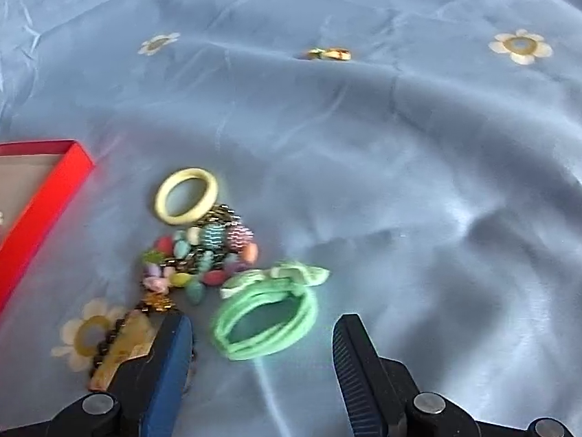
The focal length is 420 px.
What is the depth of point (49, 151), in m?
0.335
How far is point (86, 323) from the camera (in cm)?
21.7
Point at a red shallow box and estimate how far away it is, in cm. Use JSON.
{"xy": [25, 181], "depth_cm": 34.7}
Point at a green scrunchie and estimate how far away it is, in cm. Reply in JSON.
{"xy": [250, 290], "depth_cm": 17.6}
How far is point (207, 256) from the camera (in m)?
0.208
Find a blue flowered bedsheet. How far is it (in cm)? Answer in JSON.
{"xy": [541, 178], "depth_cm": 16.3}
